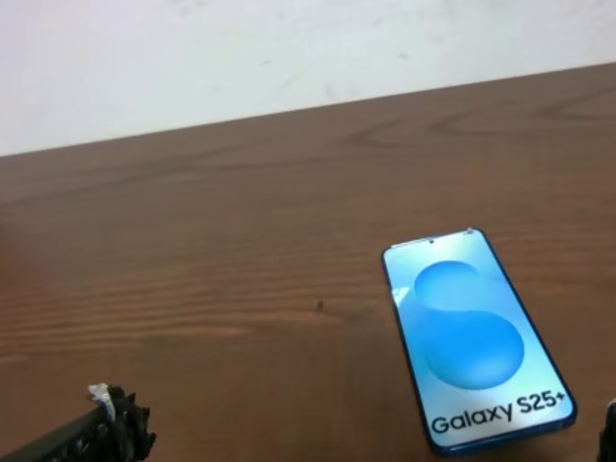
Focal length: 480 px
Does the width of the phone exceed 40 mm? Write 1 for yes and 0 for no. 1
depth from camera for the phone
Use a full sentence. The phone sits 248 mm from the camera.
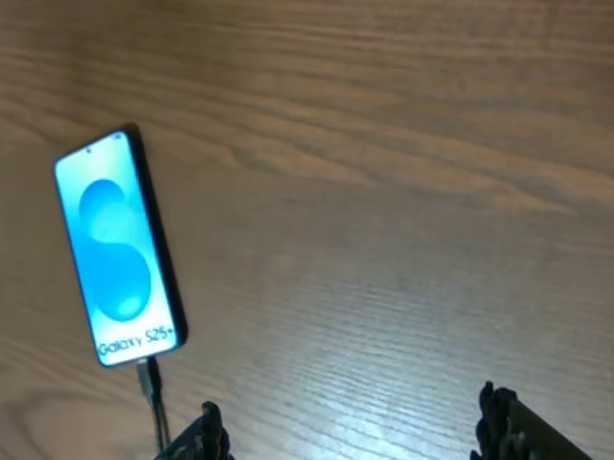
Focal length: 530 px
depth from camera for the smartphone
Use a full sentence. The smartphone sits 371 mm from the camera.
